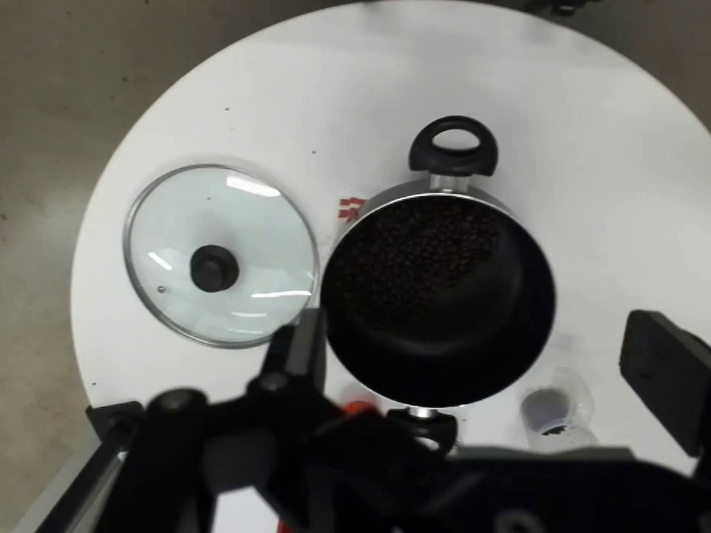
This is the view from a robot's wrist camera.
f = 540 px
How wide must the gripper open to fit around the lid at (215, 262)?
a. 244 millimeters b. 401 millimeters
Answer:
a
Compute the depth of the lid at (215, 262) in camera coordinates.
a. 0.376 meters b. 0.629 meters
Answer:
b
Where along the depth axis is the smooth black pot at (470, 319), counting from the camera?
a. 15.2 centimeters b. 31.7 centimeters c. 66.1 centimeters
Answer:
c
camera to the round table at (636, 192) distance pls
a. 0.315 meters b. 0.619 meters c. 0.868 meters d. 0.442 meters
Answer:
b
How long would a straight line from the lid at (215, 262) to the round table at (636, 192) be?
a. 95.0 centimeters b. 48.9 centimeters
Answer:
b
